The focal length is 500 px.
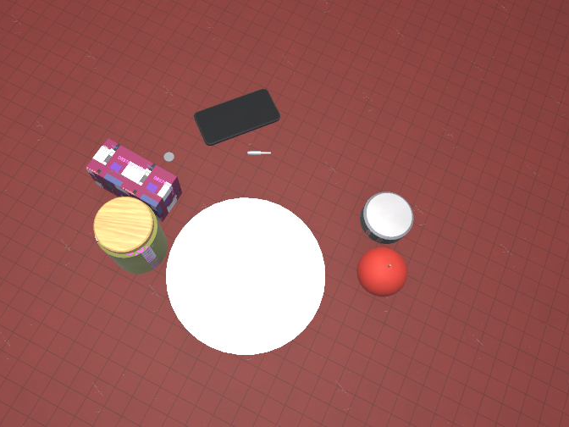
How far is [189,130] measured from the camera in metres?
0.896

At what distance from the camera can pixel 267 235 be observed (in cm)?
84.0

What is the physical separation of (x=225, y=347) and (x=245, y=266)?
135 millimetres

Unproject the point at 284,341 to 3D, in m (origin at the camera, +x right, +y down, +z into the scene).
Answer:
(-0.001, 0.198, 0.772)

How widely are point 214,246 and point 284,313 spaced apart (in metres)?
0.160

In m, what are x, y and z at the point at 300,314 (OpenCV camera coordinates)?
(0.025, 0.161, 0.792)

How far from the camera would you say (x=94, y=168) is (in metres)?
0.778

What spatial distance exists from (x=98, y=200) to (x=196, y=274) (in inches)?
8.40

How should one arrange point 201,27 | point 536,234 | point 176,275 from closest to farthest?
point 176,275, point 536,234, point 201,27

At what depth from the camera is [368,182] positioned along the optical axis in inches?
35.15

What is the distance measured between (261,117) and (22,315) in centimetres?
51.8

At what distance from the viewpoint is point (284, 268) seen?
825mm

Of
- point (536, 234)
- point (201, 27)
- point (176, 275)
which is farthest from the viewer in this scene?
point (201, 27)

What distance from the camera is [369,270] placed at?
774mm

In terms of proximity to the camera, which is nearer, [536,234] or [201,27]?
[536,234]

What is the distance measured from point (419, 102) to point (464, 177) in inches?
6.60

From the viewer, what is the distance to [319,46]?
0.979 metres

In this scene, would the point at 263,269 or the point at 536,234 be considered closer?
the point at 263,269

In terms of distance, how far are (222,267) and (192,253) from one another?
53 millimetres

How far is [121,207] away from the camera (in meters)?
0.699

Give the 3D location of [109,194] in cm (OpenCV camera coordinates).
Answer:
(-30.0, -3.3, 84.4)

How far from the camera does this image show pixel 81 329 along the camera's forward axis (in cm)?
76.9

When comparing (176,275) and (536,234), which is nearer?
(176,275)
